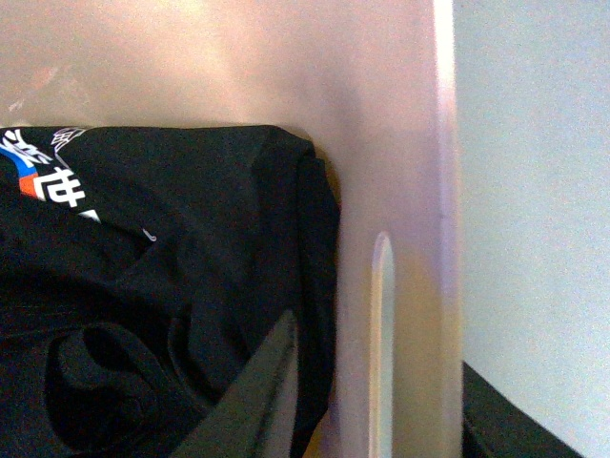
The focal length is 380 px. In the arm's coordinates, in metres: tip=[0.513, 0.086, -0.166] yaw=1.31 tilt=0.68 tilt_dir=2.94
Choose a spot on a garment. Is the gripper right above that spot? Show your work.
Garment: at (181, 238)
Spot straight below the gripper: (328, 307)
Gap right in the picture ~ -0.082 m
Gap up in the picture ~ 0.036 m
Picture right, in the arm's axes = (cos(yaw), sin(yaw)) = (cos(1.31), sin(1.31)) = (0.258, 0.966)
Picture up, in the arm's axes = (-sin(yaw), cos(yaw)) = (-0.966, 0.258)
Move = gap right * picture right + gap up * picture up = -0.082 * (0.258, 0.966) + 0.036 * (-0.966, 0.258) = (-0.056, -0.070) m
Goal = tip + move = (0.513, 0.086) + (-0.056, -0.070) = (0.457, 0.016) m
Distance to move = sqrt((-0.056)**2 + (-0.070)**2) = 0.090 m
Lined up (within 0.02 m)? 0.090 >= 0.02, so no
